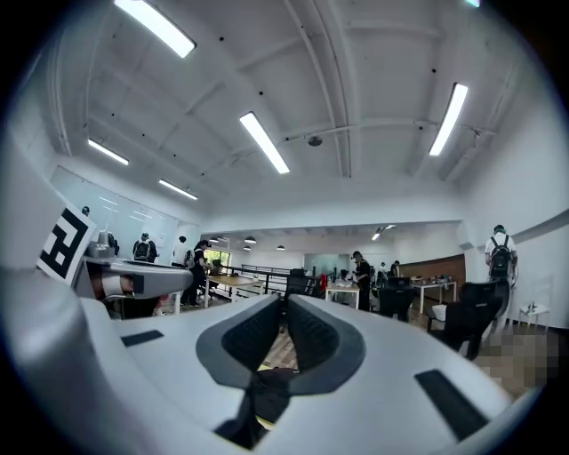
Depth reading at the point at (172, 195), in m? 3.75 m.
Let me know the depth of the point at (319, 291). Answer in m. 2.88 m.
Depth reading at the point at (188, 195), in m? 3.23 m.
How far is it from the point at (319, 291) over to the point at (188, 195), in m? 4.31 m.
